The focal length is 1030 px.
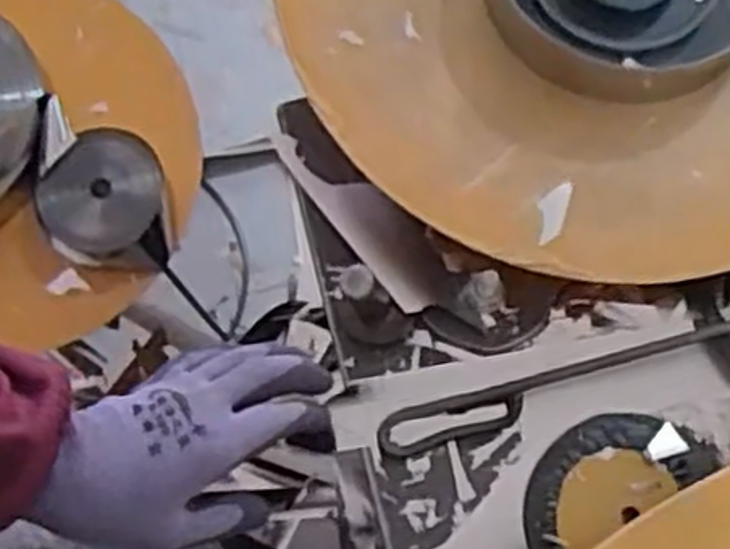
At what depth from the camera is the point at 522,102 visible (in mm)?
592

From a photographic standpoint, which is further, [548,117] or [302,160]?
[302,160]

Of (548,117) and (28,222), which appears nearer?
(548,117)

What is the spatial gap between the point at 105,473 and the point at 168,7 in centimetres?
115.7

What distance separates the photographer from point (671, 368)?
615mm

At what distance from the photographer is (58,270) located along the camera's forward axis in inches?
39.49

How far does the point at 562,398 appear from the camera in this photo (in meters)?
0.614

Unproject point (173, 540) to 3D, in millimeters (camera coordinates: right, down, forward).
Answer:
(-92, 128, 490)

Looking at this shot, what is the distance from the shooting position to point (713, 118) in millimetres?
593

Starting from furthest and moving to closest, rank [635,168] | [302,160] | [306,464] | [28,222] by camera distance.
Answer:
[306,464] → [28,222] → [302,160] → [635,168]

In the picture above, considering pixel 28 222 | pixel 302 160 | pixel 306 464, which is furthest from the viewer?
pixel 306 464

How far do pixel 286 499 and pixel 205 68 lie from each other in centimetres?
60.8

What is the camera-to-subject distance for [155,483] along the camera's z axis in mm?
478

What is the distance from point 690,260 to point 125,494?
0.324 m

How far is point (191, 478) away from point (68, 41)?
2.149 feet

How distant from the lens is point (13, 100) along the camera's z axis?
1.037m

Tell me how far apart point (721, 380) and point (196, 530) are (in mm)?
324

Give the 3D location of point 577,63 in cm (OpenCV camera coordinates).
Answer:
(11.8, -11.5, 58.3)

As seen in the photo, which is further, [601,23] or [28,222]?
[28,222]

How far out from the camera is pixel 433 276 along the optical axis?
2.128 ft

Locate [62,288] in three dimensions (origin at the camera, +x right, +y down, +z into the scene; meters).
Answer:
(-0.291, 0.015, 1.013)

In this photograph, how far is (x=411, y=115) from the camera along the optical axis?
1.958ft

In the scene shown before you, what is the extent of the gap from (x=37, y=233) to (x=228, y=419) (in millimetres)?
550
